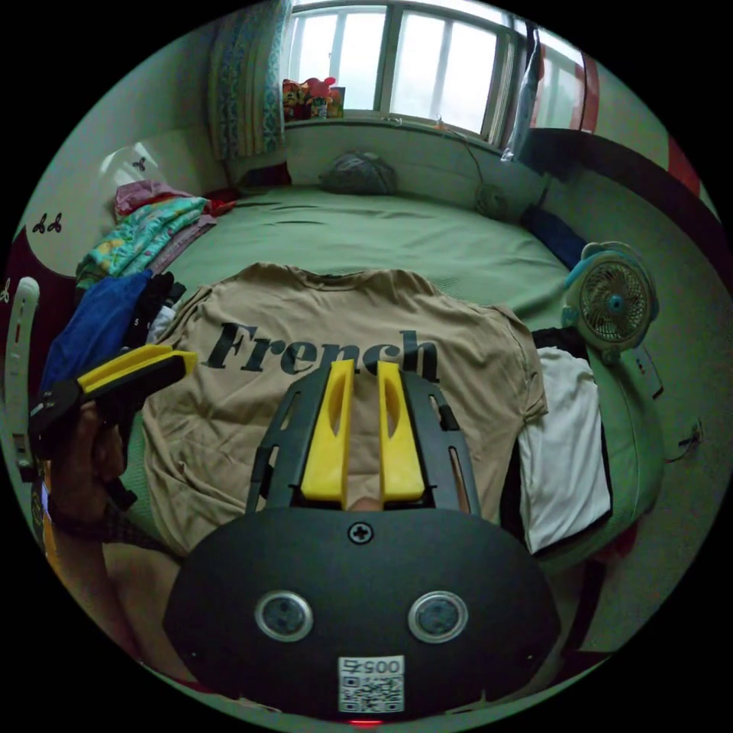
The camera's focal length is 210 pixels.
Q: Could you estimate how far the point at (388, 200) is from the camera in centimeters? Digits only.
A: 87.5
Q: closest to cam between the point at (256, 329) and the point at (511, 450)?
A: point at (511, 450)
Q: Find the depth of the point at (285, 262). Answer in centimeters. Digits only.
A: 45.6
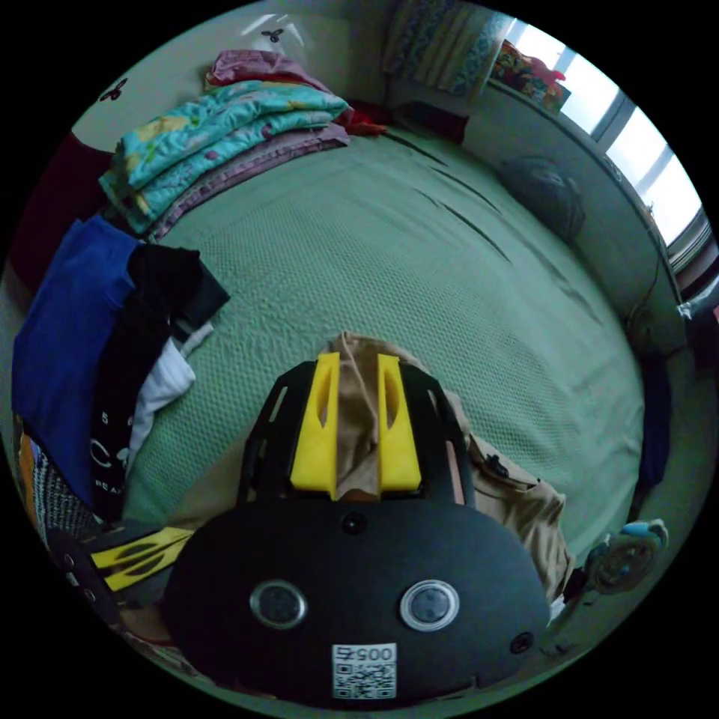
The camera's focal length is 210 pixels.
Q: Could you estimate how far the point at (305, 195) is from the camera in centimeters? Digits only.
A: 29.7
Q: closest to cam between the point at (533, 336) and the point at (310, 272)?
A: point at (310, 272)
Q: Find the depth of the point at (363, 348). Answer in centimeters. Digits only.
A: 20.3
